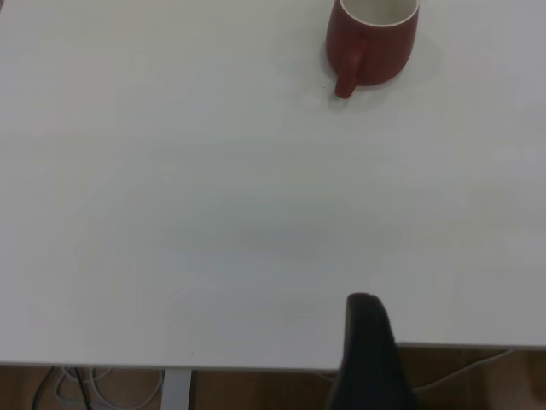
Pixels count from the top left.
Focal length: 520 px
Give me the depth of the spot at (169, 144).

536 millimetres

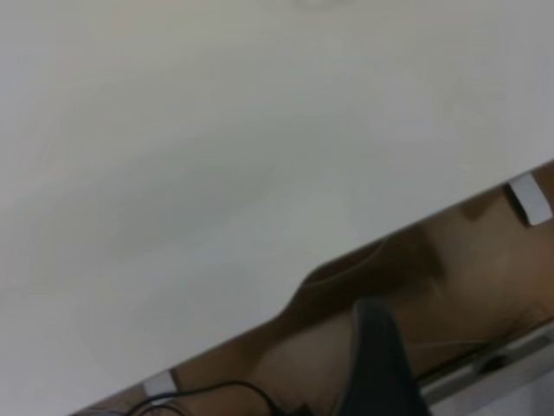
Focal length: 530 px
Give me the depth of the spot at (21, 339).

444 millimetres

